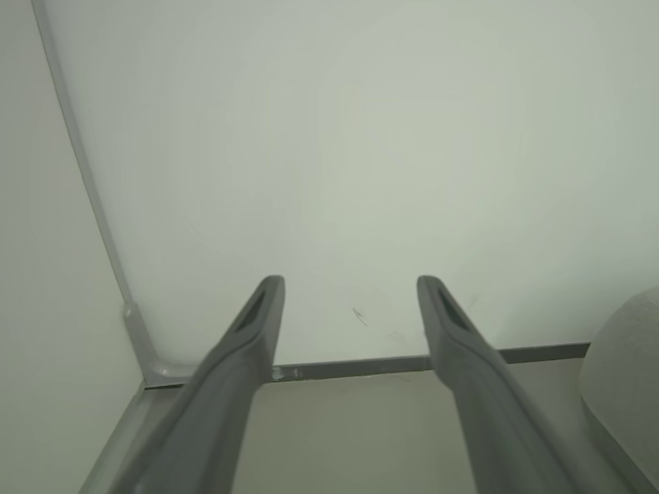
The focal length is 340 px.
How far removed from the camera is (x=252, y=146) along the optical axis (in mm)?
635

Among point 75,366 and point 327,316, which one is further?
point 327,316

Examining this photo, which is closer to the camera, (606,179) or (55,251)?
(55,251)

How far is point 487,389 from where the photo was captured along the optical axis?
5.9cm

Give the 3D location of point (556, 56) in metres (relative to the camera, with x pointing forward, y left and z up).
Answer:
(0.559, -0.402, 0.340)

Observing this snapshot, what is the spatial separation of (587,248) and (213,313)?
85.4 cm

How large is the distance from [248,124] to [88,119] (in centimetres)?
28.3

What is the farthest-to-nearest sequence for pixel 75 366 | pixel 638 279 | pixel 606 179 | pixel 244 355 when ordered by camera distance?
pixel 638 279
pixel 606 179
pixel 75 366
pixel 244 355

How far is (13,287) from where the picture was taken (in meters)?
0.469

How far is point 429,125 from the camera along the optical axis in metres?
0.614

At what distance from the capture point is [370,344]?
0.795 metres

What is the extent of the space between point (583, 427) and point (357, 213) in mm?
654

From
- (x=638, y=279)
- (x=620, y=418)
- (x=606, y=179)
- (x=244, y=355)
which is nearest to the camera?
(x=244, y=355)

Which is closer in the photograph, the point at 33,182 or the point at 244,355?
the point at 244,355

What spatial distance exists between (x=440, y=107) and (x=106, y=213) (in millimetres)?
669

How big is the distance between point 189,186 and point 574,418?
0.932 metres

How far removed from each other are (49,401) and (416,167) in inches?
27.99

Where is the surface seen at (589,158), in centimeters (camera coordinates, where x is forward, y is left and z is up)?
(62.3, -52.1, 17.9)

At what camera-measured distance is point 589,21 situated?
534 mm

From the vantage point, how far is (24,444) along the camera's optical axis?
0.443 m

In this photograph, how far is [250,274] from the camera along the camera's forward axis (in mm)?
725

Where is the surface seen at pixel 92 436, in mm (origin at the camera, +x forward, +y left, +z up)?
(566, 402, -320)

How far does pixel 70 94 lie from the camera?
60.9 cm
